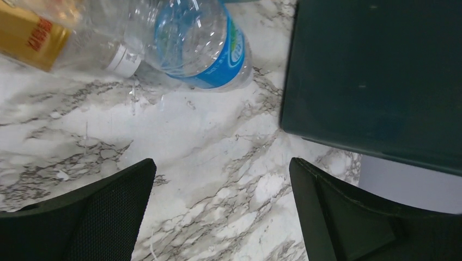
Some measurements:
(1) The bottle at [183, 33] closer than 7 inches to the fingertips?
Options: Yes | No
Solution: Yes
(2) need to line the fingers up with the white cap at [124, 64], which way, left or right?
Options: left | right
Solution: left
(3) In the direction the fingers point, how far is the white cap at [124, 64] ahead of the jaws?
Options: 2.3 inches | 4.3 inches
Solution: 2.3 inches
